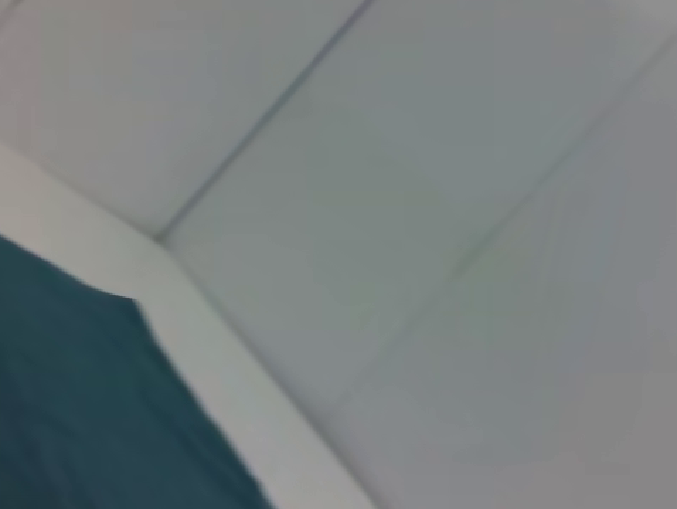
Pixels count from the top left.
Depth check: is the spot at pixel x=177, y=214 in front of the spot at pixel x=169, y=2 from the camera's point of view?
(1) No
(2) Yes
1
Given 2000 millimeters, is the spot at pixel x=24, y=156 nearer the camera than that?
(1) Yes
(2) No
1
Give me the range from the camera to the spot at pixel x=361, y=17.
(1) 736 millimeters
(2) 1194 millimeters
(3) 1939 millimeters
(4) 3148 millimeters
2
